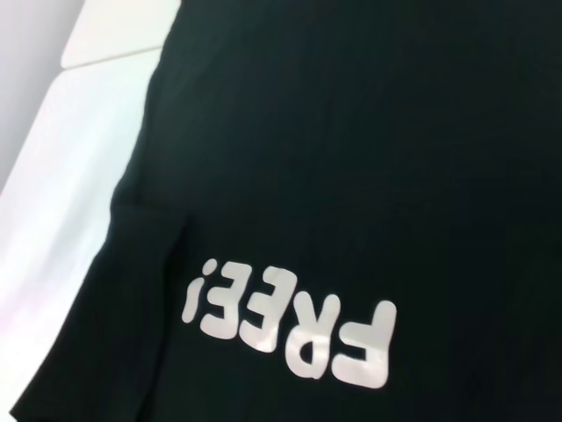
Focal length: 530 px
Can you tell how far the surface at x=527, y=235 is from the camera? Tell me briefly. Maybe 257 millimetres.
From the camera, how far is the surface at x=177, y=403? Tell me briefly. About 363 millimetres from the camera.
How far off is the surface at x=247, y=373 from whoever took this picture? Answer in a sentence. The surface at x=247, y=373 sits about 336 millimetres away.
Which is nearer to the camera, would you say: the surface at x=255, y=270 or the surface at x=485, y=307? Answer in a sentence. The nearer one is the surface at x=485, y=307.
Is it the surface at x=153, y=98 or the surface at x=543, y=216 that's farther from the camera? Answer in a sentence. That would be the surface at x=153, y=98.
